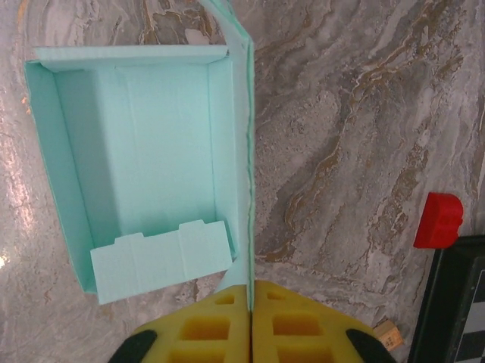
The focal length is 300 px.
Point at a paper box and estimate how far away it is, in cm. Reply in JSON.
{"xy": [145, 126], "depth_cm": 22.0}
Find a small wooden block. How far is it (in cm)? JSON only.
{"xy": [386, 332], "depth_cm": 33.9}
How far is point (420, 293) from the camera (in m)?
0.35
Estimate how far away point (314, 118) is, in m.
0.26
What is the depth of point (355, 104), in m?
0.27
